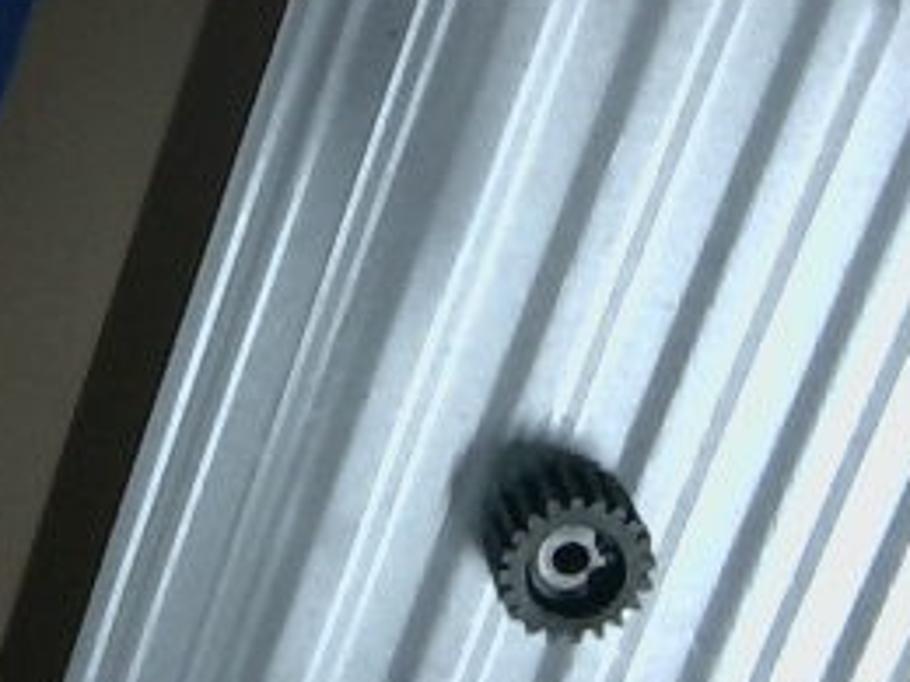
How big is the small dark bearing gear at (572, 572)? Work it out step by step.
True size ≈ 2.4 cm
Edges: (572, 456), (572, 638)
Apparent size = 638 − 456 = 182 px
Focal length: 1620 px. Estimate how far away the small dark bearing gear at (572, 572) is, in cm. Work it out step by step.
Distance from the camera = focal length × true size / apparent size = 1620 × 2.4 / 182 = 21.4 cm
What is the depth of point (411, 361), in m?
0.215
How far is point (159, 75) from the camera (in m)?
0.205
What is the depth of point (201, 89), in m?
0.206
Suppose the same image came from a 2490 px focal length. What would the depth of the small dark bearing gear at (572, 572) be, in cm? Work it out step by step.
Distance from the camera = focal length × true size / apparent size = 2490 × 2.4 / 182 = 32.8 cm
